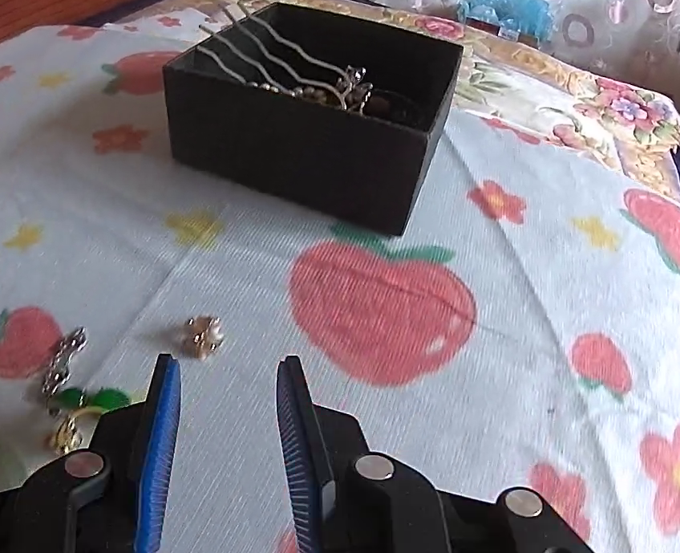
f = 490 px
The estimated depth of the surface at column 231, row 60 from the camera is 10.1 inches.
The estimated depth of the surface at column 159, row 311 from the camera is 7.2 inches.
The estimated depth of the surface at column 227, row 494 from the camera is 5.5 inches.
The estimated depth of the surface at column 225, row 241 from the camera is 8.4 inches.
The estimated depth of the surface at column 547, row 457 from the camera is 6.5 inches.
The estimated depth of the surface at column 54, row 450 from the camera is 5.3 inches.
